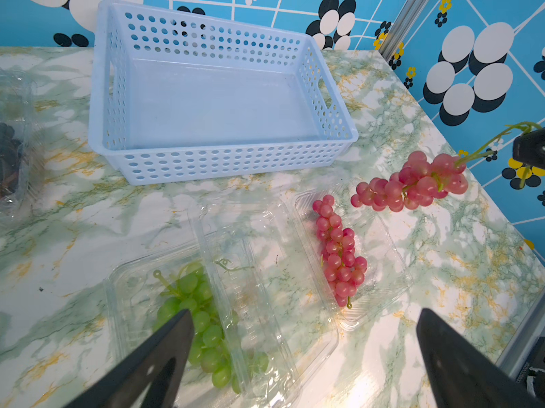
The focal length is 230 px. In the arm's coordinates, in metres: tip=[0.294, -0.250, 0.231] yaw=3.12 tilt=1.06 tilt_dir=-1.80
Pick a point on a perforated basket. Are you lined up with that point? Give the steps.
Perforated basket: pixel (211, 163)
Spot straight below the gripper: (238, 336)
Gap right in the image ≈ -0.067 m
Gap up in the image ≈ 0.189 m
Image right, in the arm's axes = (cos(yaw), sin(yaw)) = (cos(3.12), sin(3.12)) = (-1.000, 0.022)
Image up, in the arm's axes = (-sin(yaw), cos(yaw)) = (-0.022, -1.000)
Move = gap right × image right + gap up × image up = -0.067 × (-1.000, 0.022) + 0.189 × (-0.022, -1.000) = (0.063, -0.190) m
Goal = tip + move = (0.294, -0.250) + (0.063, -0.190) = (0.357, -0.440) m
Distance to move = √(0.063² + (-0.190)²) = 0.200 m
Lined up (within 0.02 m)? 0.200 ≥ 0.02, so no
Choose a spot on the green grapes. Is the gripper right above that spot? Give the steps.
Green grapes: pixel (206, 328)
Spot straight below the gripper: (238, 336)
Gap right in the image ≈ -0.036 m
Gap up in the image ≈ 0.006 m
Image right, in the arm's axes = (cos(yaw), sin(yaw)) = (cos(3.12), sin(3.12)) = (-1.000, 0.022)
Image up, in the arm's axes = (-sin(yaw), cos(yaw)) = (-0.022, -1.000)
Move = gap right × image right + gap up × image up = -0.036 × (-1.000, 0.022) + 0.006 × (-0.022, -1.000) = (0.036, -0.007) m
Goal = tip + move = (0.294, -0.250) + (0.036, -0.007) = (0.330, -0.257) m
Distance to move = √(0.036² + (-0.007)²) = 0.037 m
Lined up (within 0.02 m)? 0.037 ≥ 0.02, so no
